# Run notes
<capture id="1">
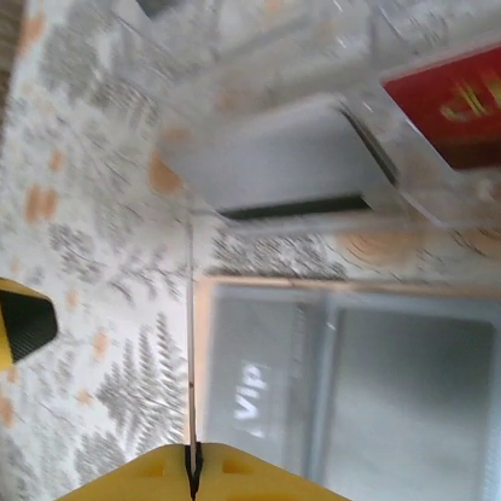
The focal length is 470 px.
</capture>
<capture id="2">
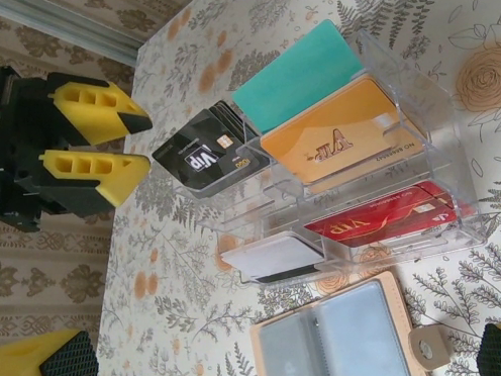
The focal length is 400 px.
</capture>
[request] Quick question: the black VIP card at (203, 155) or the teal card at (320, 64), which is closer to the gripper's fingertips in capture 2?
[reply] the teal card
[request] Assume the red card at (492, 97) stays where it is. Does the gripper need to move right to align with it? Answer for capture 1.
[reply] yes
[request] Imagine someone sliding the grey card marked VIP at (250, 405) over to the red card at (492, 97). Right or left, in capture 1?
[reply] right
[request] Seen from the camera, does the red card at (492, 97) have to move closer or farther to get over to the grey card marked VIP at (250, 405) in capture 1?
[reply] farther
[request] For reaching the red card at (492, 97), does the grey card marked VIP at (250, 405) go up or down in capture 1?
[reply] up
